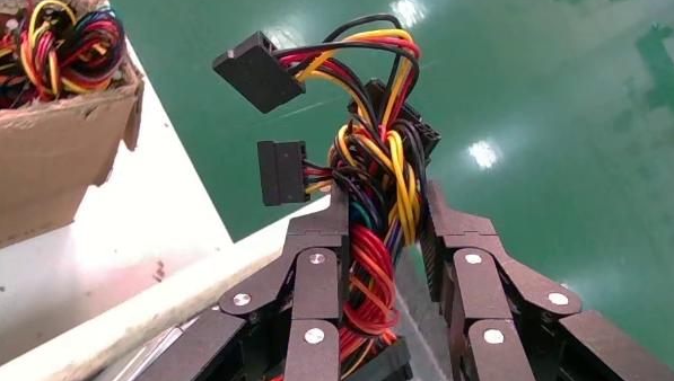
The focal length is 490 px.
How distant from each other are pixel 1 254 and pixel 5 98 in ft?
0.667

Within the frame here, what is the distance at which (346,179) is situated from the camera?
0.467 feet

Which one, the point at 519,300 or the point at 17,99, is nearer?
the point at 519,300

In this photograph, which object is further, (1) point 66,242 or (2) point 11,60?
(1) point 66,242

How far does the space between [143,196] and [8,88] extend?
0.232 meters

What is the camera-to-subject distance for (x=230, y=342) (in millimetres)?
88

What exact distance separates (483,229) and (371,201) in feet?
0.117

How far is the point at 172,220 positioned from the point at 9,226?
16.0cm

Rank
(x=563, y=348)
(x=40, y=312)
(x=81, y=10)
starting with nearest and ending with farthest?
1. (x=563, y=348)
2. (x=81, y=10)
3. (x=40, y=312)

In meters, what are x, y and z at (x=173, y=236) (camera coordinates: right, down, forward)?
(-0.178, 0.050, 0.542)

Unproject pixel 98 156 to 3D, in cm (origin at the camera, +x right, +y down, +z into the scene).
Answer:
(-17.6, -2.6, 37.0)

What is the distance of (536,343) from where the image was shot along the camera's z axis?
0.098 m

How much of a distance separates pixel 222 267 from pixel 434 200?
226 millimetres

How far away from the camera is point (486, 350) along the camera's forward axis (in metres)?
0.083

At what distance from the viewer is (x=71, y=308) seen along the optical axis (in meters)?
0.476

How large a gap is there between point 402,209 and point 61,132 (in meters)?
0.254

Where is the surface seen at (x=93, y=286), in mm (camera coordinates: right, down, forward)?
(-239, 95, 491)

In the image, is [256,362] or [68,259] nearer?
[256,362]

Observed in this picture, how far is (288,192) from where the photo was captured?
0.143 meters

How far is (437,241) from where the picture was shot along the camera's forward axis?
12.0 cm

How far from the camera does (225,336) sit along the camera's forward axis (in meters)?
0.088

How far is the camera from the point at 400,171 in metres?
0.136

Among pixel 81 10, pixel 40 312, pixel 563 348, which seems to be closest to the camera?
pixel 563 348
